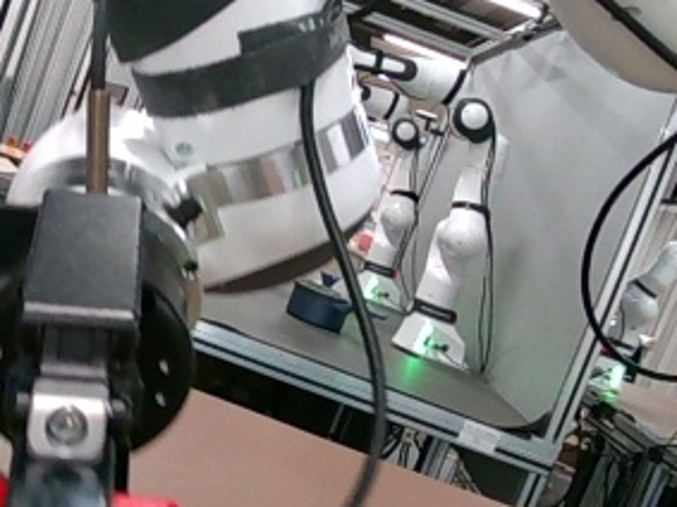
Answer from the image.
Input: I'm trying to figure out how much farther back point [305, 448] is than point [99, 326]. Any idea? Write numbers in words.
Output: one thousand thirty millimetres
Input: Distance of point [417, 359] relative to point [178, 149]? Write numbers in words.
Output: two thousand one hundred fifty-two millimetres
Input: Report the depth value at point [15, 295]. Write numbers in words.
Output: two hundred eighty-five millimetres
